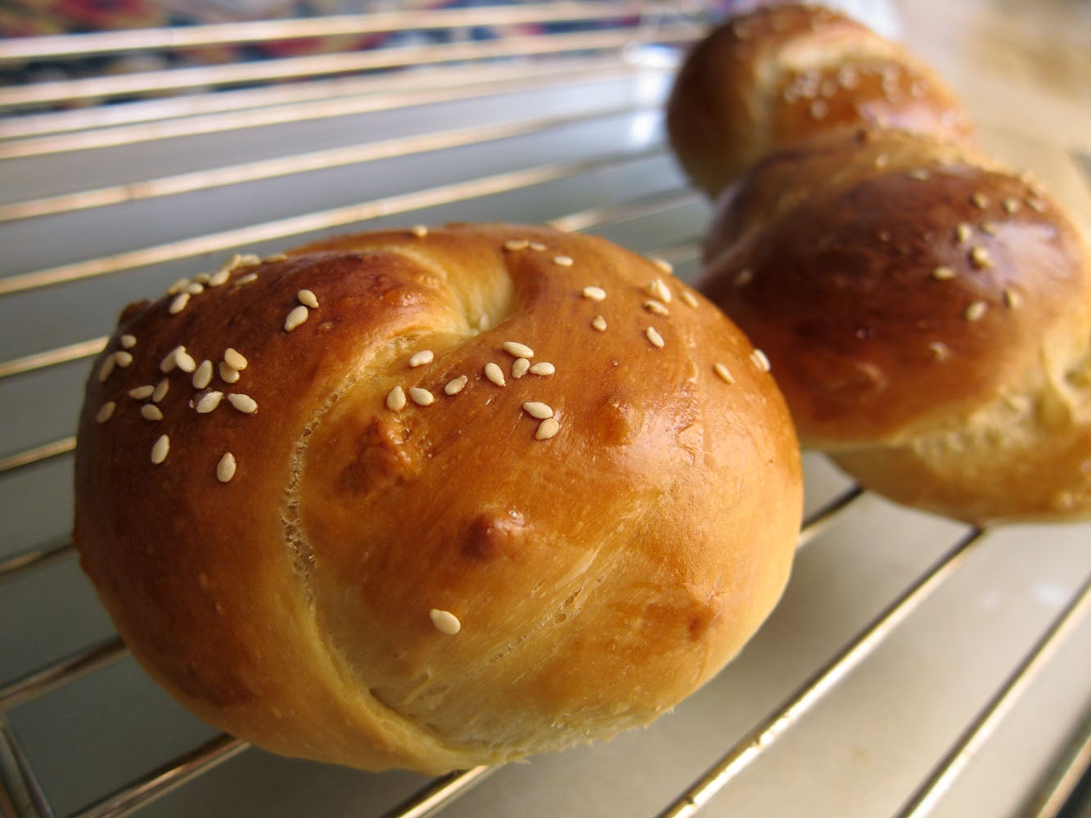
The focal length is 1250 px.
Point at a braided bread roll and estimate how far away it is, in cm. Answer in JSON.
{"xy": [435, 493], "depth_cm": 12.6}
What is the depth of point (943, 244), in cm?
16.8
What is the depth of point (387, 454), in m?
0.126
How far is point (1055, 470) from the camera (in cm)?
17.0
